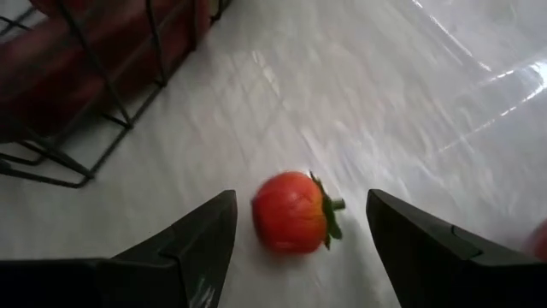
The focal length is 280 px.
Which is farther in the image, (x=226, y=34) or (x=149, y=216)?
(x=226, y=34)

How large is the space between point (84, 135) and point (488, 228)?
0.642 feet

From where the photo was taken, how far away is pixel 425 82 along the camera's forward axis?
16.1 centimetres

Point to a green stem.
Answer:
(338,204)

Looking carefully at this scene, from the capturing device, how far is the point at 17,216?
11.4 cm

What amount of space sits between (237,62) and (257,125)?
0.044 m

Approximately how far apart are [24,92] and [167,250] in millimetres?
89

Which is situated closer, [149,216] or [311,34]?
[149,216]

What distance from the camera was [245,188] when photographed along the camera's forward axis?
125 millimetres

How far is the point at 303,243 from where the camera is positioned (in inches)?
3.85

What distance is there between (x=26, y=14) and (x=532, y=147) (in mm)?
297

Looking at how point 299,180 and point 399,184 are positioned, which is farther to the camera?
point 399,184

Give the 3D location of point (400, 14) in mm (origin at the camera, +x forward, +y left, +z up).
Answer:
(187, -85, 98)

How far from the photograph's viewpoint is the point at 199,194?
123 millimetres

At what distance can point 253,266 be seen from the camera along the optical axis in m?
0.112

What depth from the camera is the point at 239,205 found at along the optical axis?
0.122 m

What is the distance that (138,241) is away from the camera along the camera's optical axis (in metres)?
0.113

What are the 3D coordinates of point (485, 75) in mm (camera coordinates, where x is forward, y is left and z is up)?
(167, -129, 50)
